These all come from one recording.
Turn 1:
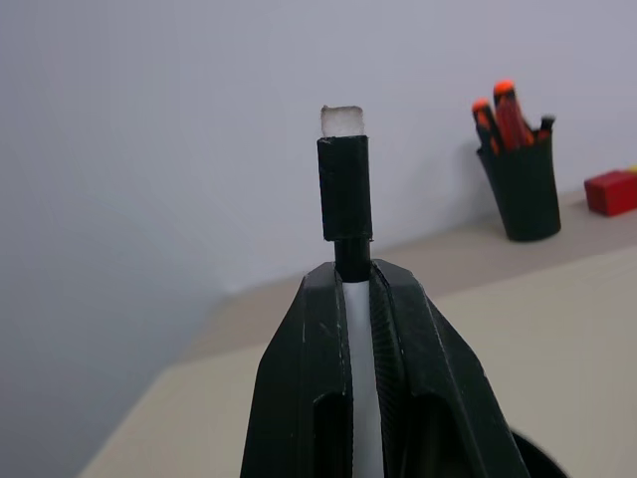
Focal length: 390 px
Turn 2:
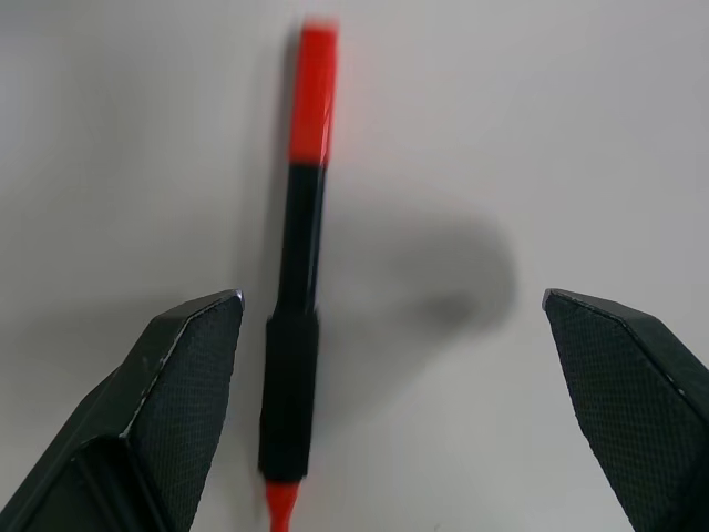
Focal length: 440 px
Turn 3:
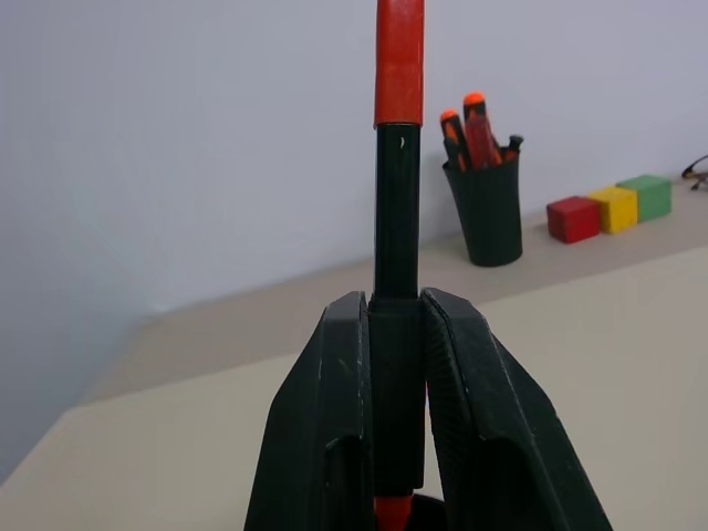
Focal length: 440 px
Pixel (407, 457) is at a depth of 4 in.
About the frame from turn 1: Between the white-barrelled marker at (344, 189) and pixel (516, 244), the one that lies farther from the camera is pixel (516, 244).
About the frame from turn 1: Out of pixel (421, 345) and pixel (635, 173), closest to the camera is pixel (421, 345).
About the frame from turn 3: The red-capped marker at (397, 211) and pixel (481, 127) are 15 in apart.
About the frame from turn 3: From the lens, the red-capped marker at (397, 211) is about 4 in away.
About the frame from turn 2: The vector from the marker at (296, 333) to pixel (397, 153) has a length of 2 in.
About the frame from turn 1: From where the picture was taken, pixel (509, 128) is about 17 in away.
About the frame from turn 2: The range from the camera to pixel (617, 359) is 3 in.
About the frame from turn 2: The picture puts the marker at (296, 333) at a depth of 4 in.
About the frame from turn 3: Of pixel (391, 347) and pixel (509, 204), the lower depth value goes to pixel (391, 347).
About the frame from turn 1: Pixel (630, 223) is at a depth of 16 in.
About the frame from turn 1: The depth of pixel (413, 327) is 3 in.
